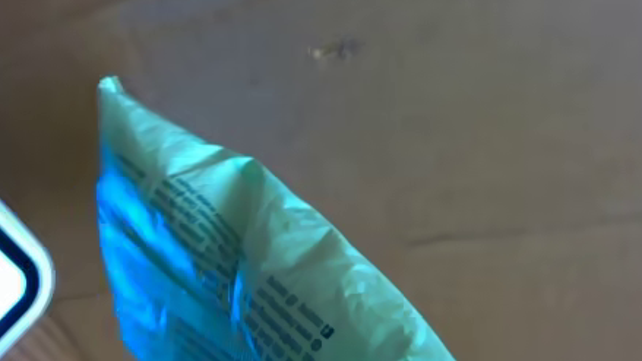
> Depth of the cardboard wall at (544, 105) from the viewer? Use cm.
Approx. 20.0cm.
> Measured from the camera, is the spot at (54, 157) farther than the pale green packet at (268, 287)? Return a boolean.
True
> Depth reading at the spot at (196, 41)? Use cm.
Approx. 21.5cm.
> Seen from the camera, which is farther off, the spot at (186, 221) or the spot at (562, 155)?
The spot at (562, 155).
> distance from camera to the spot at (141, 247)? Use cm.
Approx. 10.6cm.
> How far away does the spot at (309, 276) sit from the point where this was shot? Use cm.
Approx. 8.0cm.
